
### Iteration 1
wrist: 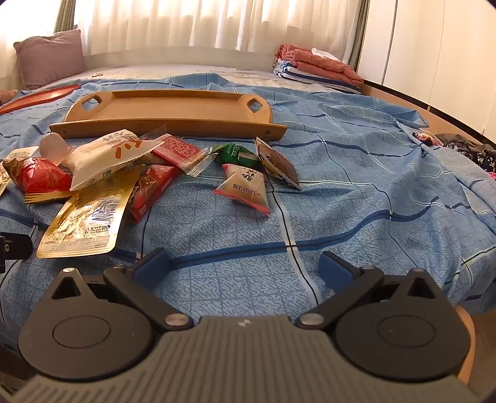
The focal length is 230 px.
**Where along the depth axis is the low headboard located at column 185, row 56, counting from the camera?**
Around 142.5 cm.

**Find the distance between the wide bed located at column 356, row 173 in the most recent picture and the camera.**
Around 28.2 cm.

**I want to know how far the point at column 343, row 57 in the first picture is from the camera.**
Around 151.9 cm.


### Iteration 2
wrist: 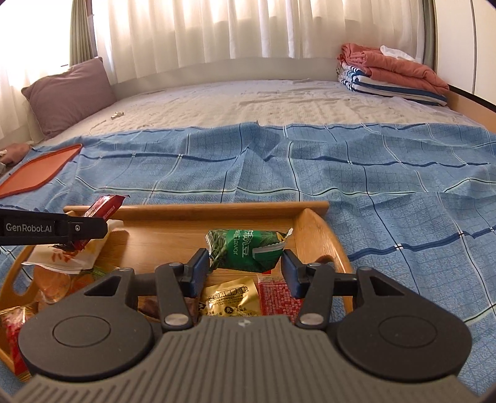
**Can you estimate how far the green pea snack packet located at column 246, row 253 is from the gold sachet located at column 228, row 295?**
Around 6.6 cm.

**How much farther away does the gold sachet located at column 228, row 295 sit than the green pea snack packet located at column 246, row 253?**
Around 4.3 cm.

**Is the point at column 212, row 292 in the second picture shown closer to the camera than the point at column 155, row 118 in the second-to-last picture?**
Yep.

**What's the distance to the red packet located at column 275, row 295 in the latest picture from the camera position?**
Around 16.9 cm.

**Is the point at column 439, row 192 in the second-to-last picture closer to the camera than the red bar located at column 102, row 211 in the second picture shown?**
Nope.

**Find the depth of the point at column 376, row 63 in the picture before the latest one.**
Around 113.7 cm.

